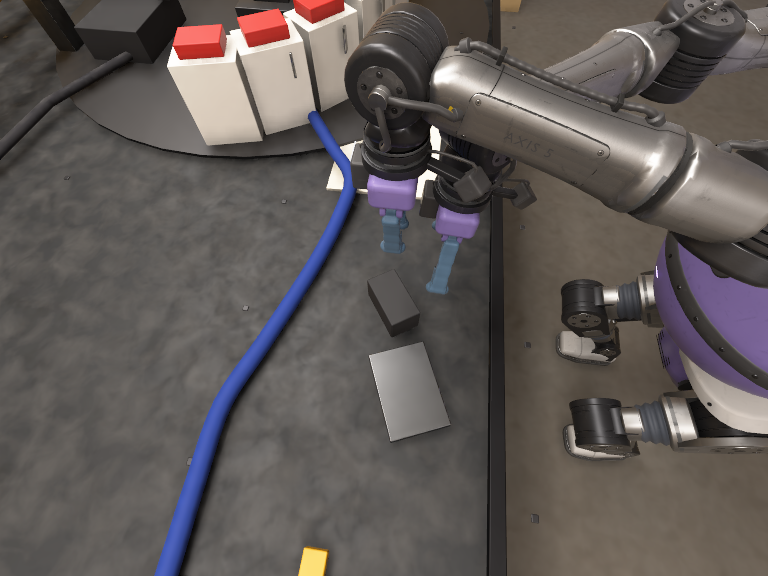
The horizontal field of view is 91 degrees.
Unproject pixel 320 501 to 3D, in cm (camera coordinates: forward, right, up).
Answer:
(49.7, -8.4, -28.2)

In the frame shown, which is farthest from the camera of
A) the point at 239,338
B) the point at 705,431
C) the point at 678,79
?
the point at 705,431

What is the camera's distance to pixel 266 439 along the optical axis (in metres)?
0.535

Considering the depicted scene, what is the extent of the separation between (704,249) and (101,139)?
108.8 centimetres

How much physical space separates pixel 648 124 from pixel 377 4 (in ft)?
2.536

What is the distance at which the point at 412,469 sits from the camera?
515 millimetres

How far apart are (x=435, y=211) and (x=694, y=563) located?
1.383 metres

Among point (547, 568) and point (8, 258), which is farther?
point (547, 568)

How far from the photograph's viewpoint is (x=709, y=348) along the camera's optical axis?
62.5 centimetres

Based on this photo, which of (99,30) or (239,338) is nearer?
(239,338)

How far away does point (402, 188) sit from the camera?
1.171 ft

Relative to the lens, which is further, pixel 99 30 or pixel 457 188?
pixel 99 30

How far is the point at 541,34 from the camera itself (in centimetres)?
247.2

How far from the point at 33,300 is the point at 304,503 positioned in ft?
1.911

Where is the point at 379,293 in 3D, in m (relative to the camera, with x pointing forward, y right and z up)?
(0.592, -0.007, -0.009)

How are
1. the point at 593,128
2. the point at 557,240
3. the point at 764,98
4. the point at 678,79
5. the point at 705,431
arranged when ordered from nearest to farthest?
the point at 593,128, the point at 678,79, the point at 705,431, the point at 557,240, the point at 764,98

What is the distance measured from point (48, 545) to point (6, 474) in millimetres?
123

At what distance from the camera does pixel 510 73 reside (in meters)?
0.274

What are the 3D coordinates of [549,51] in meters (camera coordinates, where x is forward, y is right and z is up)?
(2.376, 1.046, 1.494)

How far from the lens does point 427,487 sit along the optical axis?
0.505 metres

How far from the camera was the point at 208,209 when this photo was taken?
0.743 m

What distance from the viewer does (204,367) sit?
0.587 meters

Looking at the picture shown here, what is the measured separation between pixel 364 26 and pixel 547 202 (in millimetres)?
1259
